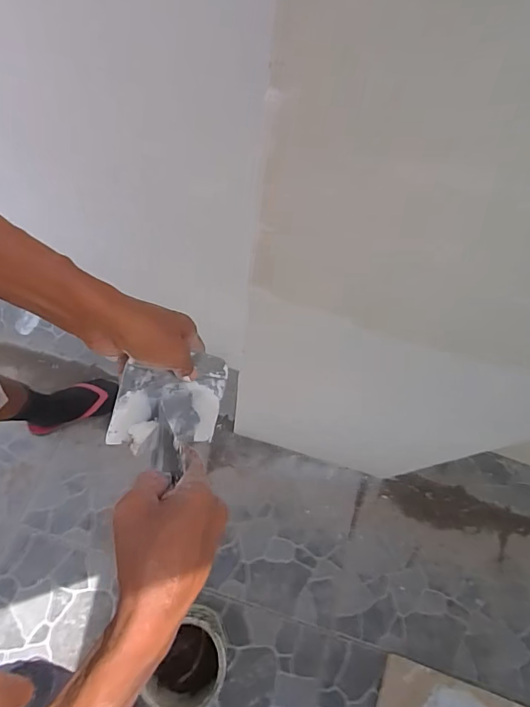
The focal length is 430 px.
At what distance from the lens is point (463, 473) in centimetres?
112.2

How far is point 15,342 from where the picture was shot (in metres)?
1.137

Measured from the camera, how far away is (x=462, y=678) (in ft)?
3.110

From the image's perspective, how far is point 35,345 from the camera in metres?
1.137

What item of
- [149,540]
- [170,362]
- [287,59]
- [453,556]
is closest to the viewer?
[287,59]

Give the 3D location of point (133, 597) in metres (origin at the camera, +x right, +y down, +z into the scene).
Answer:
(-0.083, 0.153, 0.272)

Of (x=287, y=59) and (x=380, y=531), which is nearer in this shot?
(x=287, y=59)

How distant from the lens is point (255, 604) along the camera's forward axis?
38.67 inches

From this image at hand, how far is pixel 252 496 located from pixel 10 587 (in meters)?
0.564

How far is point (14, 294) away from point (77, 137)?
0.346m

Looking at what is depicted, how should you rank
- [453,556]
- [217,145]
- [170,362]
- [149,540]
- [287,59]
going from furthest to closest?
[453,556] > [217,145] > [170,362] > [149,540] > [287,59]

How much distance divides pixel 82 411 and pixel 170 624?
2.842 feet

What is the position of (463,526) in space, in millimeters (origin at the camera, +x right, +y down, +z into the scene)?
(505, 439, 1083)

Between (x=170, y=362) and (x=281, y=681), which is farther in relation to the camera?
(x=281, y=681)

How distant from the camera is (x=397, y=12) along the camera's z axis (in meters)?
0.202

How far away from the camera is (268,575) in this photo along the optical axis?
3.305 ft

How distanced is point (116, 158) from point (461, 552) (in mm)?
1127

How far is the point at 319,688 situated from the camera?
92.9 cm

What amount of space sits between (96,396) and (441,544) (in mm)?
929

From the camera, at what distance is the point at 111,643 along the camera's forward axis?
0.846 feet

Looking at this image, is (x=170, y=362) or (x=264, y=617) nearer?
(x=170, y=362)

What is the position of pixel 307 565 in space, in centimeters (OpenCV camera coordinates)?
(10.1, 50.3, 102.0)

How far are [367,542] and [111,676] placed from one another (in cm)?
91.5
